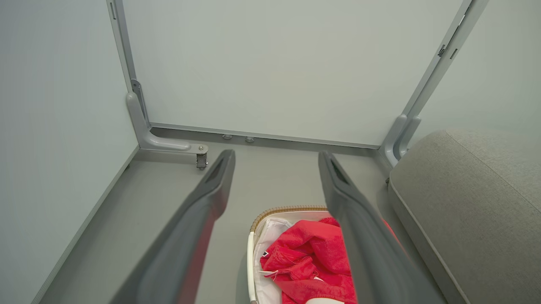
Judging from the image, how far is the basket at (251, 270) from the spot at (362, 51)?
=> Roughly 0.718 metres.
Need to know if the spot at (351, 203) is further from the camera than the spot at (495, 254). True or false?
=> False.
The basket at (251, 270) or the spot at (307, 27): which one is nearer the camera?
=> The basket at (251, 270) is nearer.
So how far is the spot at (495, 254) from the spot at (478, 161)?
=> roughly 0.201 metres
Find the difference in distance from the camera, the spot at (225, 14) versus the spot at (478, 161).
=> By about 0.132 metres.
